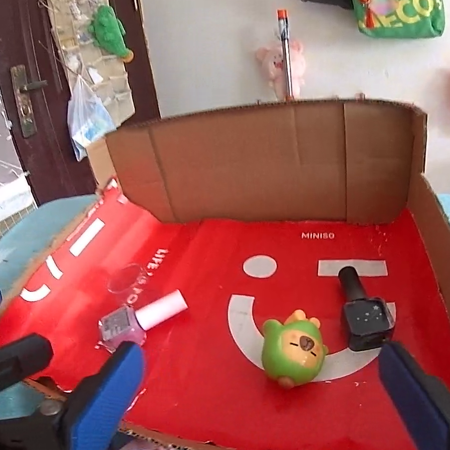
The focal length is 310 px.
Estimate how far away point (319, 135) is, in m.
0.281
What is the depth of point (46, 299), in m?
0.248
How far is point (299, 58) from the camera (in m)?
0.976
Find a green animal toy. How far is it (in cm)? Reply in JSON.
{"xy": [294, 350], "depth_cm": 17.6}
